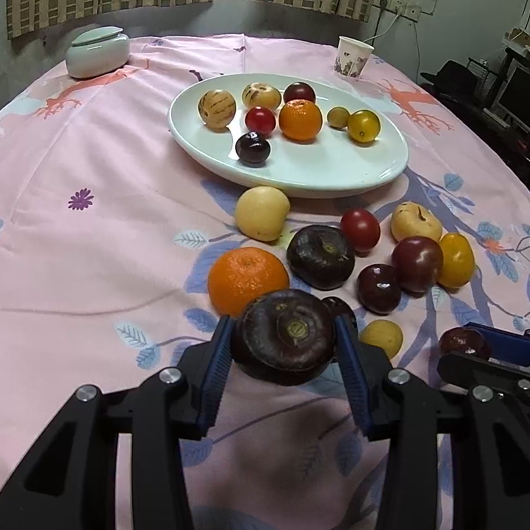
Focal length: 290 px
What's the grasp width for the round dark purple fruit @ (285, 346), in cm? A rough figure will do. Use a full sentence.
For the round dark purple fruit @ (285, 346), the width is 4 centimetres.
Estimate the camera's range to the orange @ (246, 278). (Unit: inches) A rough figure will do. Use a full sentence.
The camera sees the orange @ (246, 278) at a depth of 6 inches.
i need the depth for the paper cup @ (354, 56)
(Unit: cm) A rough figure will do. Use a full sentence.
From the viewpoint of this photo, the paper cup @ (354, 56) is 46 centimetres away.
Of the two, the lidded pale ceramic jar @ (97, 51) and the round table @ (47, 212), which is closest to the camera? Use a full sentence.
The lidded pale ceramic jar @ (97, 51) and the round table @ (47, 212) differ in depth, and the closer of them is the round table.
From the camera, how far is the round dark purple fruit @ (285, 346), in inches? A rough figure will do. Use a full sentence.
The round dark purple fruit @ (285, 346) sits 4 inches from the camera.
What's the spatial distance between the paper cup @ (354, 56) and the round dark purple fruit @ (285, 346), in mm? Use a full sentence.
The paper cup @ (354, 56) and the round dark purple fruit @ (285, 346) sit about 556 millimetres from each other.
